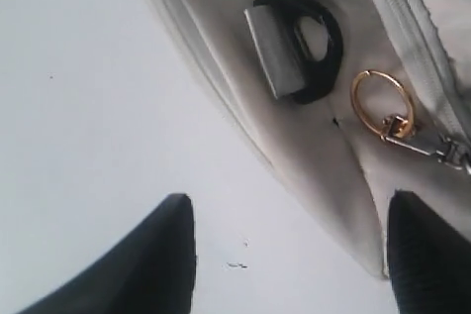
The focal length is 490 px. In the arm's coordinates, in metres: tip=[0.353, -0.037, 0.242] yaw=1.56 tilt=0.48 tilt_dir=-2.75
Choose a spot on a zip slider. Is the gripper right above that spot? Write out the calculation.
Zip slider: at (398, 130)
Spot straight below the gripper: (321, 197)
Error right in the image ~ 0.029 m
Error up in the image ~ 0.025 m
Image right, in the arm's axes = (cos(yaw), sin(yaw)) = (cos(1.56), sin(1.56)) = (0.011, 1.000)
Image up, in the arm's axes = (-sin(yaw), cos(yaw)) = (-1.000, 0.011)
Move = error right * image right + error up * image up = 0.029 * (0.011, 1.000) + 0.025 * (-1.000, 0.011) = (-0.025, 0.029) m
New position = tip + move = (0.353, -0.037) + (-0.025, 0.029) = (0.328, -0.008) m
Distance to move = sqrt((-0.025)**2 + 0.029**2) = 0.038 m
Lined up (within 0.02 m)? 0.038 >= 0.02, so no
